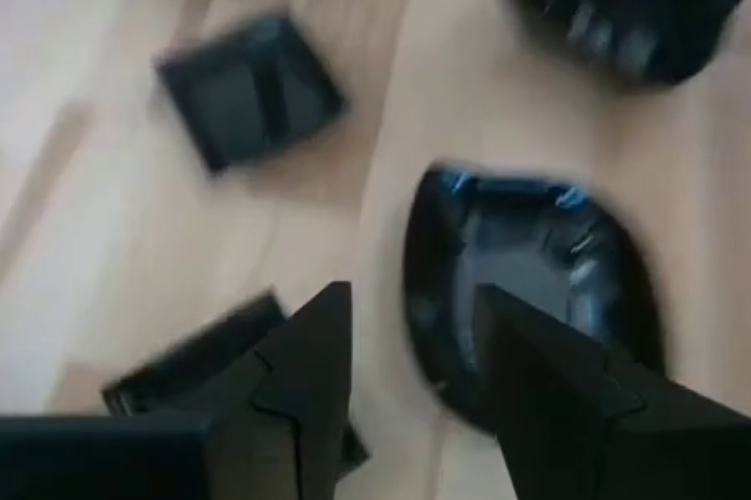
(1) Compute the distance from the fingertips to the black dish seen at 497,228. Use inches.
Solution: around 3.4 inches
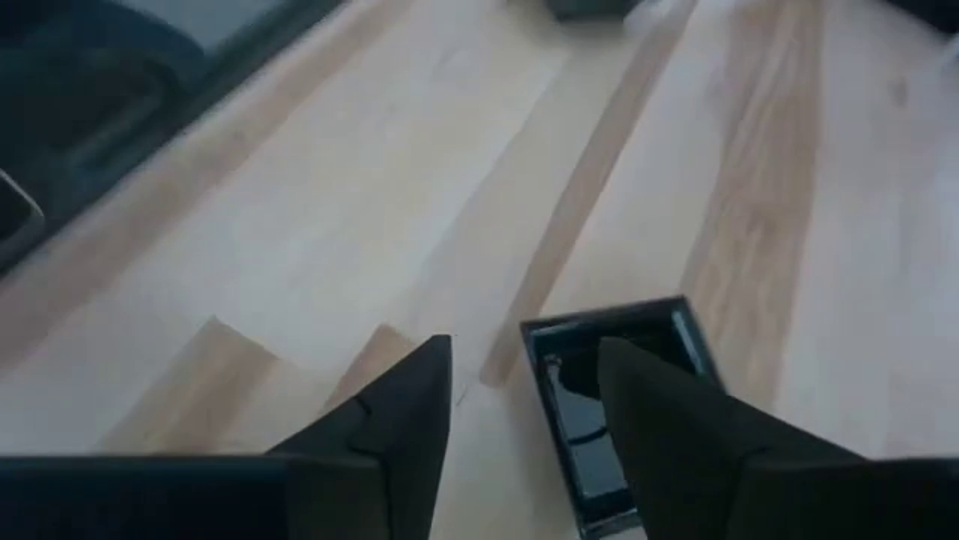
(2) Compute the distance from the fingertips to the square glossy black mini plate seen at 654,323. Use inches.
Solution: around 3.0 inches
